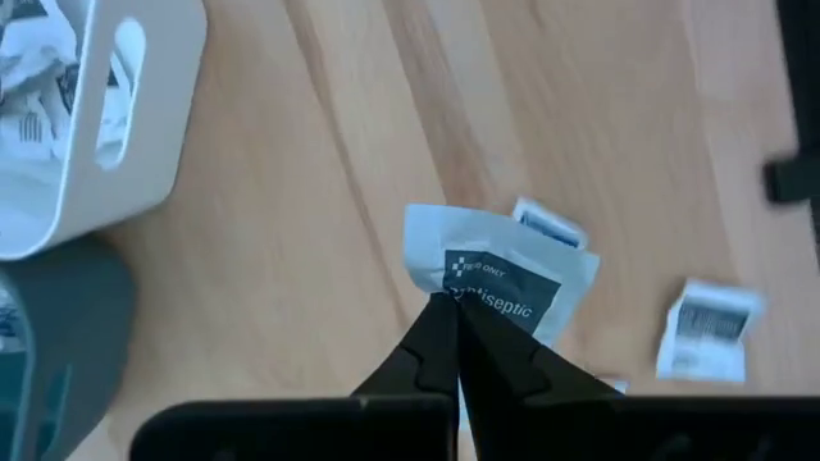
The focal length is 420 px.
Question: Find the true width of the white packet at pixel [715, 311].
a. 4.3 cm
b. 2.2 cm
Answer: a. 4.3 cm

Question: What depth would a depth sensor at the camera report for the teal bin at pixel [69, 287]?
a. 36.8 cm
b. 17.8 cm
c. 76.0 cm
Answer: b. 17.8 cm

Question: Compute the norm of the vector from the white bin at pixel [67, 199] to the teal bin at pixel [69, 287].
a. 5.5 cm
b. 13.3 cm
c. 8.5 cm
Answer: a. 5.5 cm

